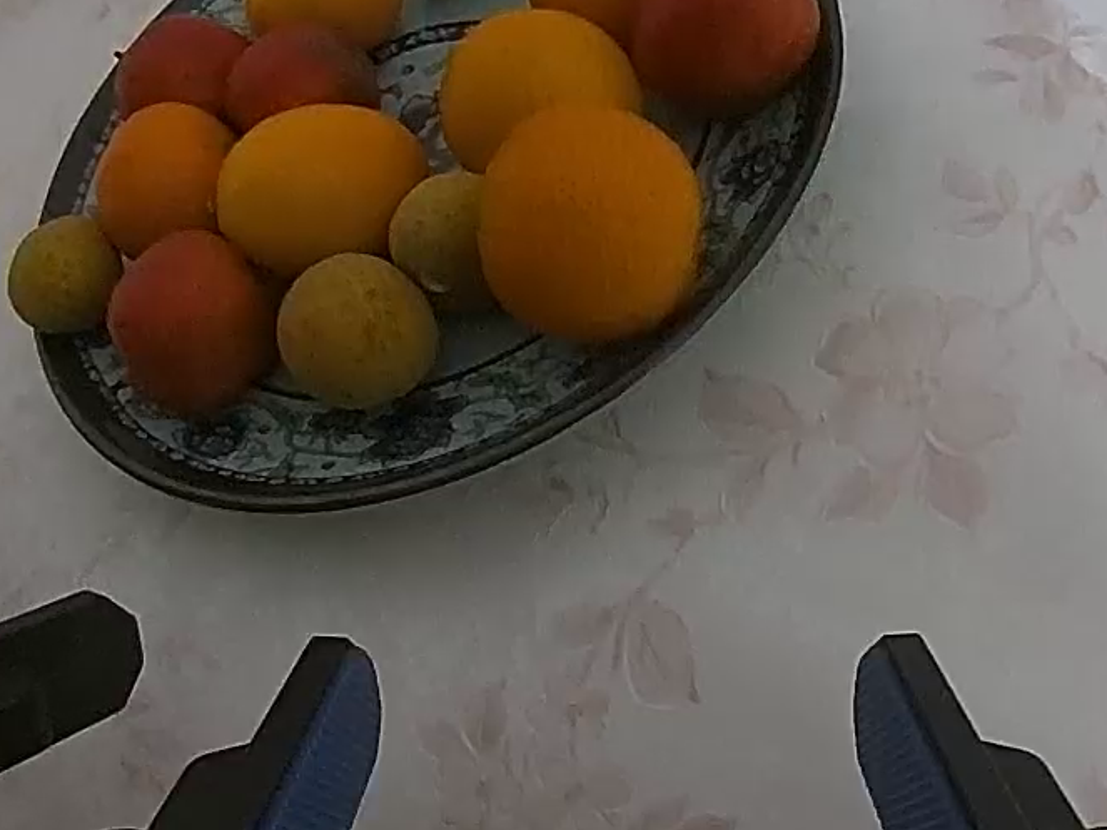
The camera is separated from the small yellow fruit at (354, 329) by 15.8 centimeters.
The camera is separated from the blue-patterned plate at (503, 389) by 16.8 centimeters.
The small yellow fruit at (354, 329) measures 2.6 centimeters across.
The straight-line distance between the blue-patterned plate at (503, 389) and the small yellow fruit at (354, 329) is 2.6 centimeters.
